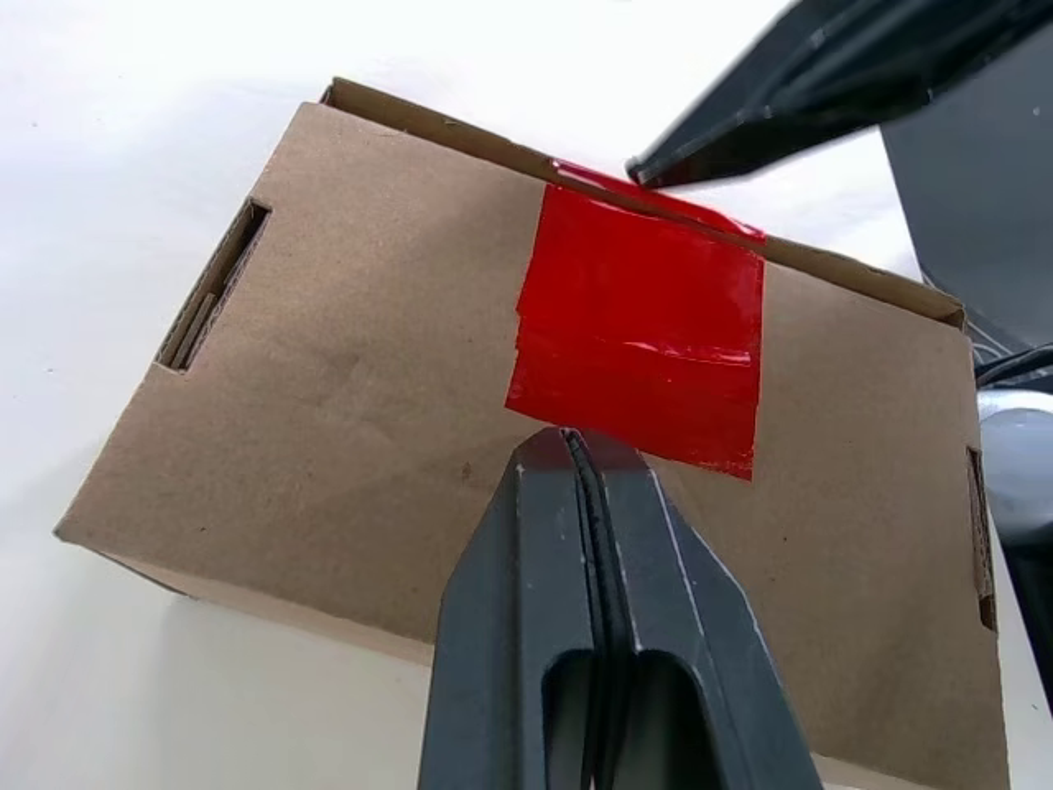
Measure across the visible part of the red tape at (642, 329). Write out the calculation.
Real span ≈ 4.6 cm
Endpoints: (520, 296), (758, 361)
Span in pixels = sqrt((758 - 520)^2 + (361 - 296)^2) = 247 px
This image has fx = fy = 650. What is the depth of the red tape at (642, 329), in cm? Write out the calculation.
Depth = focal length * real span / span in pixels = 650 * 4.6 / 247 = 12.1 cm
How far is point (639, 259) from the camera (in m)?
0.12
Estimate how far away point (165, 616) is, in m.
0.13
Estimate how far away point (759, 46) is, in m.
0.10
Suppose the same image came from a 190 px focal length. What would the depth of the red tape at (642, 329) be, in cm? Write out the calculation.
Depth = focal length * real span / span in pixels = 190 * 4.6 / 247 = 3.5 cm
